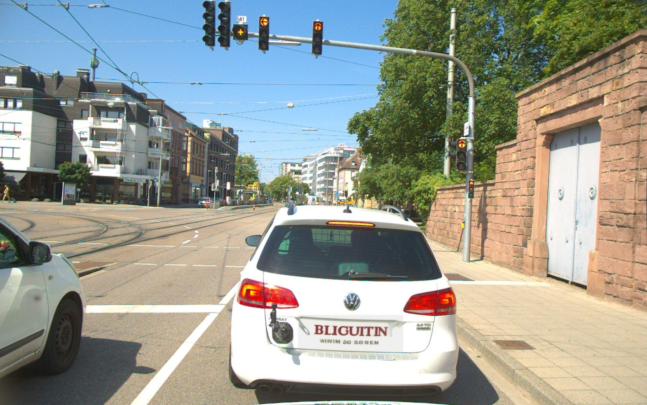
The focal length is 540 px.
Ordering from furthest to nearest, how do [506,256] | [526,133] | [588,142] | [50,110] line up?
[50,110], [506,256], [526,133], [588,142]

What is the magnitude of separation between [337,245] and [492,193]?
39.1 feet

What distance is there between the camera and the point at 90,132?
68.4 meters

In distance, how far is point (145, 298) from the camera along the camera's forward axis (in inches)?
309

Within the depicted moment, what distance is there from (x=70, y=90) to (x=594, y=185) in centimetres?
7252

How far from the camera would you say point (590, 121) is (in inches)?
388

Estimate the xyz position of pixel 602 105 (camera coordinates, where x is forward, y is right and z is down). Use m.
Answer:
(9.23, 4.63, -1.51)

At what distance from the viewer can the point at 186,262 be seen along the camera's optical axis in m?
12.5

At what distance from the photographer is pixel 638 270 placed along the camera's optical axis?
26.0 feet

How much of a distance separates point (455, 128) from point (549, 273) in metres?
12.9

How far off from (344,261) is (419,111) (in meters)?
20.8

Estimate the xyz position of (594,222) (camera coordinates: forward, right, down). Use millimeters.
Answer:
(9765, 4764, 398)

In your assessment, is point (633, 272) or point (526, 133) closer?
point (633, 272)

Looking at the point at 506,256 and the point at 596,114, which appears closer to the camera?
the point at 596,114

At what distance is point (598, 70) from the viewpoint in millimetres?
9149

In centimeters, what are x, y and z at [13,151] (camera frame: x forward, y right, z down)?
(6369, -3692, -531)

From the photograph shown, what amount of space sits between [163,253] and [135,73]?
8093 millimetres

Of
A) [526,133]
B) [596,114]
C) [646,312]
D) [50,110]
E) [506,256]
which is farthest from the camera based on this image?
[50,110]

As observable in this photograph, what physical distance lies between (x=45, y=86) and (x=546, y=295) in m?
74.7

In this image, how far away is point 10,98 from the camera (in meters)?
63.4

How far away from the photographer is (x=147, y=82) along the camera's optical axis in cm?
1996

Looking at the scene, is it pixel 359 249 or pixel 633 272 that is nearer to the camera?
pixel 359 249

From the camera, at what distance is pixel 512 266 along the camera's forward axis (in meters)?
12.8
